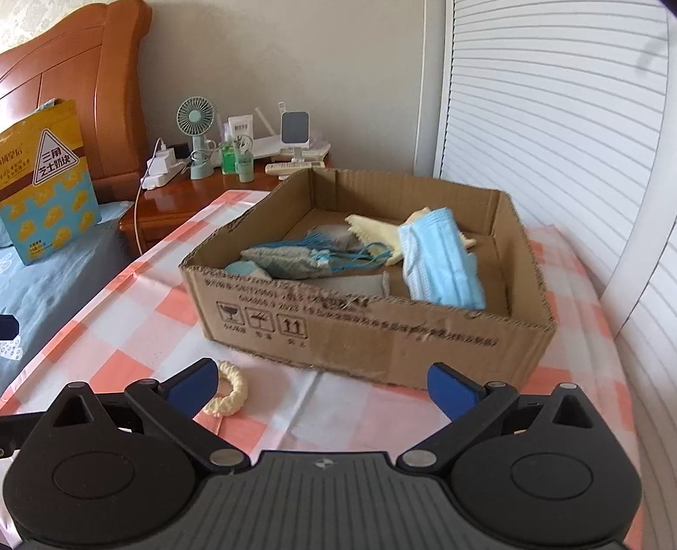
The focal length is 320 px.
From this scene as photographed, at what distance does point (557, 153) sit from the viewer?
1.368 ft

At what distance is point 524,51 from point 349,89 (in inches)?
21.33

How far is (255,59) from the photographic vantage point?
76.8cm

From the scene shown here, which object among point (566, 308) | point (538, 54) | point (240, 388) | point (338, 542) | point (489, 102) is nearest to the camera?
point (338, 542)

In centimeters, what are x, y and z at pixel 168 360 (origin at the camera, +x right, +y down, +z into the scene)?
(-14.4, 7.2, 24.3)

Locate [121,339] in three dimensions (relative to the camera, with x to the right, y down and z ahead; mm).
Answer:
(-205, 59, 257)

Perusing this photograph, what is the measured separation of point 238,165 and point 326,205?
0.37m

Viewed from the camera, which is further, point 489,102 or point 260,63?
point 260,63

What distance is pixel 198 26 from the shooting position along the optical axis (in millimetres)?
671

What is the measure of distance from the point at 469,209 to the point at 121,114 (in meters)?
0.82

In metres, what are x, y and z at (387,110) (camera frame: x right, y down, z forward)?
(0.151, -0.498, 0.895)

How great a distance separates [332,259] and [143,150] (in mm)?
780

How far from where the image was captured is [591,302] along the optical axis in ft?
0.97

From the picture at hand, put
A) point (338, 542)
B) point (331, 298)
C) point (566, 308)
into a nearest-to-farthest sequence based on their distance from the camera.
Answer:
point (338, 542), point (331, 298), point (566, 308)

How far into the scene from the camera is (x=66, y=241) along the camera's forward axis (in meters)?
0.55

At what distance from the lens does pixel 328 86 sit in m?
0.84

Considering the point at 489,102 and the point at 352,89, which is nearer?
the point at 489,102

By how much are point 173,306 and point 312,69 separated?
2.663 feet

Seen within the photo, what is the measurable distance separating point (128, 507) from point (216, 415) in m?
0.18

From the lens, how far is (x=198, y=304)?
23.1 centimetres

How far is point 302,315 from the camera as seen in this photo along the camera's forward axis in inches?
8.06

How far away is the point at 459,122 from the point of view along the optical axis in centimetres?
77.7

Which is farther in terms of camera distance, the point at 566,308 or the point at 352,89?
the point at 352,89
